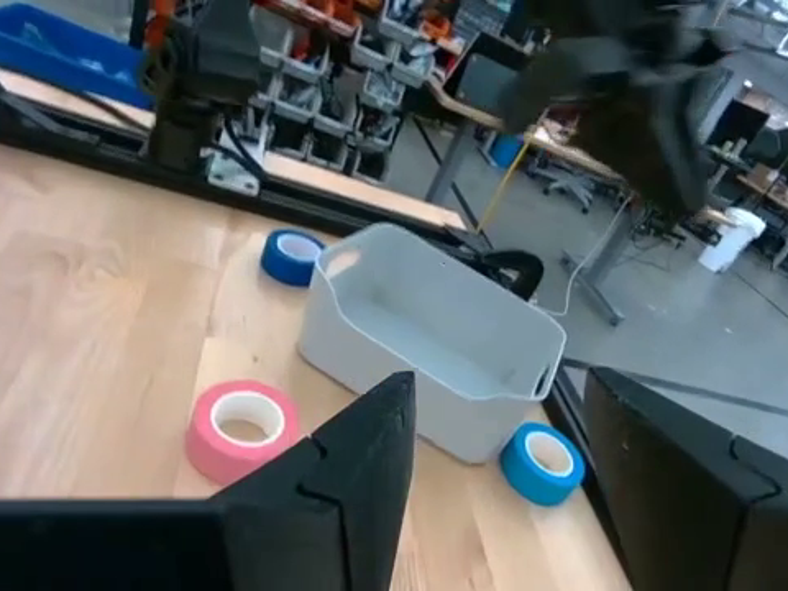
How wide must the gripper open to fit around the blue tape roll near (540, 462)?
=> My estimate is 5.7 cm.
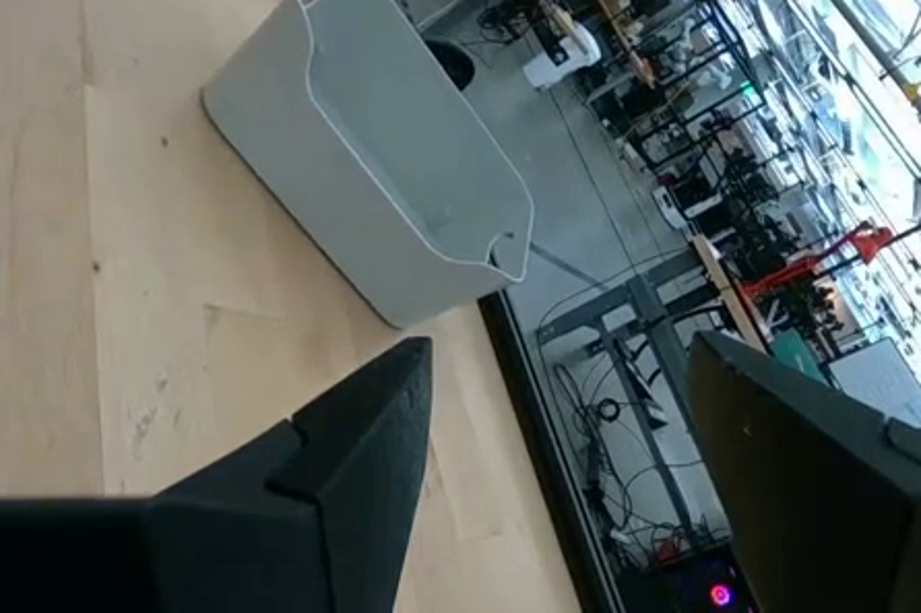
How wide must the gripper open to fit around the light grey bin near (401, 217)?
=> My estimate is 18.2 cm.
